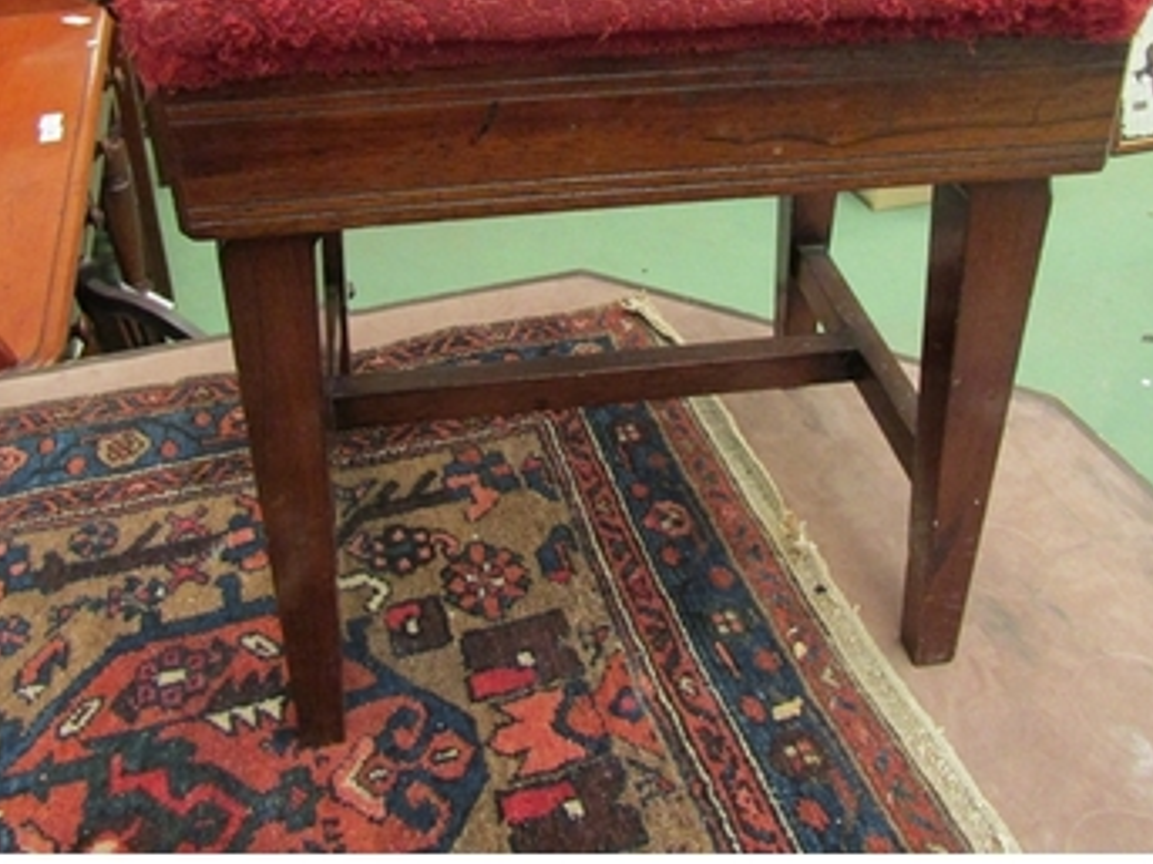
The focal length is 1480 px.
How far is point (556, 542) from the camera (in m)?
1.030
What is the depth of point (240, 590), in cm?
98.1
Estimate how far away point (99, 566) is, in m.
0.993
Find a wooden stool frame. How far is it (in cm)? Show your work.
Location: (640, 159)
Endpoints: (230, 294), (1104, 159)
Size in pixels = √((1104 − 230)² + (294 − 159)²) = 884 px
Physical size ≈ 43.5 cm
Distance from the camera = focal length × physical size / size in pixels = 1480 × 43.5 / 884 = 72.8 cm
